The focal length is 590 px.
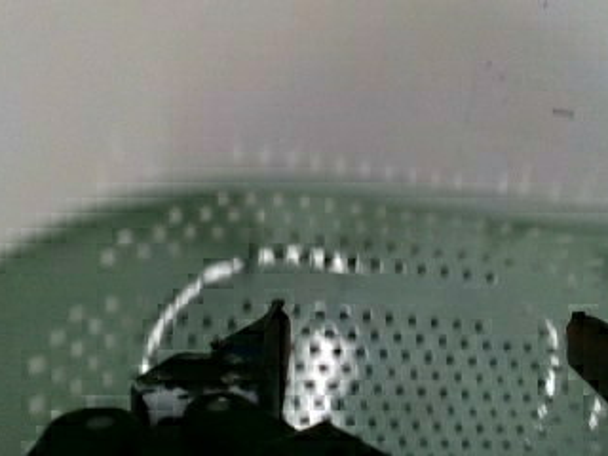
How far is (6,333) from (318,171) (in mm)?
120

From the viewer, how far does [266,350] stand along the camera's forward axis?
0.129 meters

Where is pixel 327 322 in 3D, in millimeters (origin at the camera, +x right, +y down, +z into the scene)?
(9, 34, 211)

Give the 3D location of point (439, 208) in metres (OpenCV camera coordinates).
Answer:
(0.049, -0.007, 0.212)

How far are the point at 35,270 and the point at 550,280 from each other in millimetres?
181

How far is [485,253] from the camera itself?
0.212 meters

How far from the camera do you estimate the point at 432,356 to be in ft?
0.697

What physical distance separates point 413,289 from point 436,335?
0.72 inches

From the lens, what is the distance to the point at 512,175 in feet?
0.698

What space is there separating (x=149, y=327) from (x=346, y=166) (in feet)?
0.294

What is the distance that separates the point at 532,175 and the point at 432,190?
0.122 feet

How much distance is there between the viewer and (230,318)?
0.684ft

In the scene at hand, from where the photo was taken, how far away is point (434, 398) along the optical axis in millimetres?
211

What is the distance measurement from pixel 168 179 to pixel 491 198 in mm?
116

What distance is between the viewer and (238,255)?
0.210 m

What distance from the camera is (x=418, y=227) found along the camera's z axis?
0.694 ft

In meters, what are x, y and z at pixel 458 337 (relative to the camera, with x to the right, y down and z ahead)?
(0.056, 0.039, 0.212)

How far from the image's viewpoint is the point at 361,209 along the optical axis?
211 mm
